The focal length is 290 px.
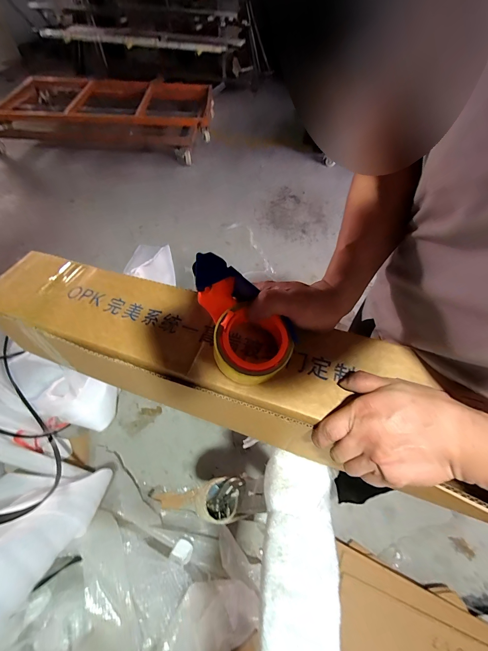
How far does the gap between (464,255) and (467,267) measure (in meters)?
0.011

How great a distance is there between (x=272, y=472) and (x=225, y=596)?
2.146 ft

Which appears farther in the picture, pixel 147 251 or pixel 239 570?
pixel 147 251

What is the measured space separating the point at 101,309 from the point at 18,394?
1262 mm

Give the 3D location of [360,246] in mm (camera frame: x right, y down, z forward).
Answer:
(137, -93, 337)

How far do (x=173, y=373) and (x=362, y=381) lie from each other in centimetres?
22.1

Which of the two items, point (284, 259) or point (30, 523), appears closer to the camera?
point (30, 523)

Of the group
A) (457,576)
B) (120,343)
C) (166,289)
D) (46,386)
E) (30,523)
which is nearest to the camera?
(120,343)

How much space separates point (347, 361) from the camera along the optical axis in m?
0.351

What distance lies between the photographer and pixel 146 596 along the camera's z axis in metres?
0.831

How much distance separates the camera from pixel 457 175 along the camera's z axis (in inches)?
8.85

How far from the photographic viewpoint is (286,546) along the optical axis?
36.8 cm

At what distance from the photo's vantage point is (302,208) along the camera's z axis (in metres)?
2.339

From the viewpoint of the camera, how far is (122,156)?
2421 mm

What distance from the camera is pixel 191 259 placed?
192.6 centimetres

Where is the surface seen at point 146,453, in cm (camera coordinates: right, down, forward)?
(-42.1, 55.2, 123.3)

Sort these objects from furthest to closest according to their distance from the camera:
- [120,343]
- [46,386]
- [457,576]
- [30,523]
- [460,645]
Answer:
[46,386]
[457,576]
[460,645]
[30,523]
[120,343]

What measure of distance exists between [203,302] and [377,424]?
239mm

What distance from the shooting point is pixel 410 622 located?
0.873m

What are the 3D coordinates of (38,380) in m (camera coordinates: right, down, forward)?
(-0.963, 0.256, 1.334)

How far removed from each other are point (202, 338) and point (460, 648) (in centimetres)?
123.4

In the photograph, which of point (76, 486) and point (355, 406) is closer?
point (355, 406)

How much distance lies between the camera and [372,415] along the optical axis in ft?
0.934
